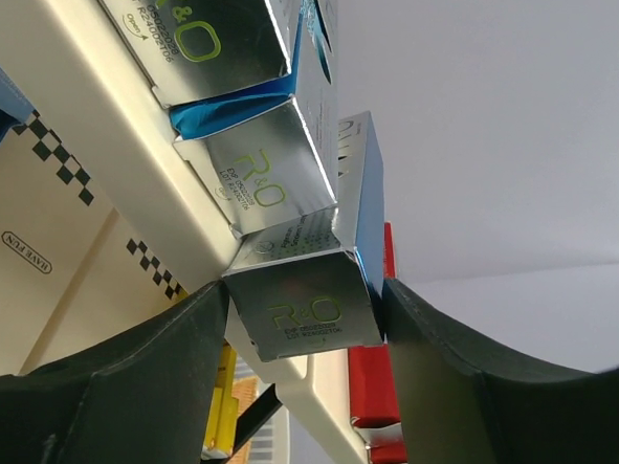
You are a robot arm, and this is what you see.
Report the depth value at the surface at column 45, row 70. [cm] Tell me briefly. Approximately 9.3 centimeters.
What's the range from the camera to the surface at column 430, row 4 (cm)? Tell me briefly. Maybe 39.0 centimeters.
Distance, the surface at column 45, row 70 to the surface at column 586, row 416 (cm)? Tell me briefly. They're about 11.6 centimeters apart.
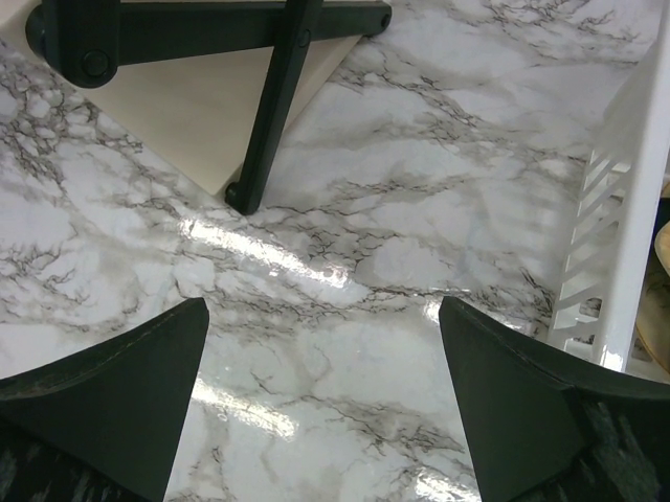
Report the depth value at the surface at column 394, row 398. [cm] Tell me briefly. Approximately 33.6 centimeters.
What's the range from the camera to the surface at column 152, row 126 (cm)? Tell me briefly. Maybe 38.5 centimeters.
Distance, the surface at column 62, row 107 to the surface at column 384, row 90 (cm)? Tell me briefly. They're about 34.2 centimeters apart.
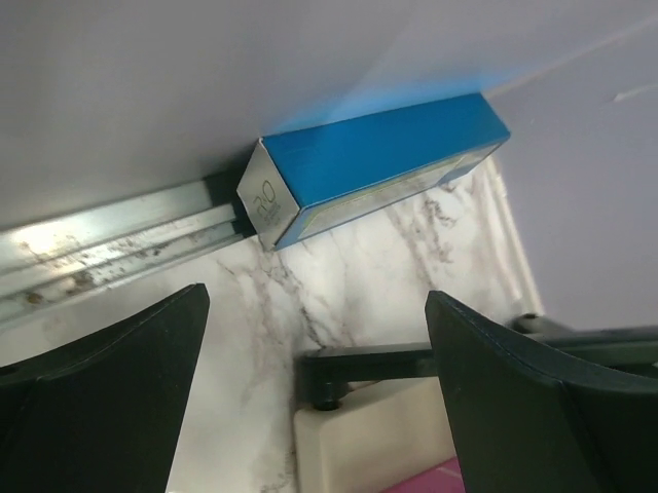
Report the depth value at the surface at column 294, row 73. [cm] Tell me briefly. Approximately 13.3 centimeters.
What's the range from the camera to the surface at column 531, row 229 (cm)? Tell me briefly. Maybe 37.4 centimeters.
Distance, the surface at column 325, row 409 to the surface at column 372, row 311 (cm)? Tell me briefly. They're about 7.2 centimeters apart.
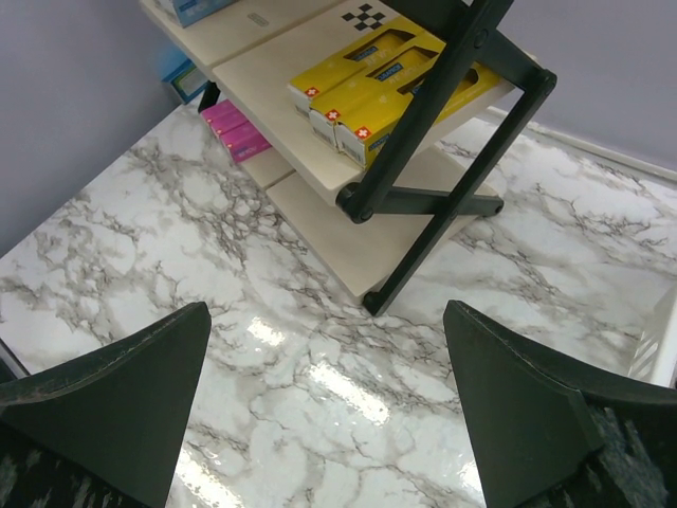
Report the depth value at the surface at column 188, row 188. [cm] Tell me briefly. Approximately 68.4 centimeters.
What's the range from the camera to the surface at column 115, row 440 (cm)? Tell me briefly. Maybe 8.8 centimeters.
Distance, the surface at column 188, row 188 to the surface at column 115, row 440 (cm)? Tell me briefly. They're about 64.8 centimeters apart.
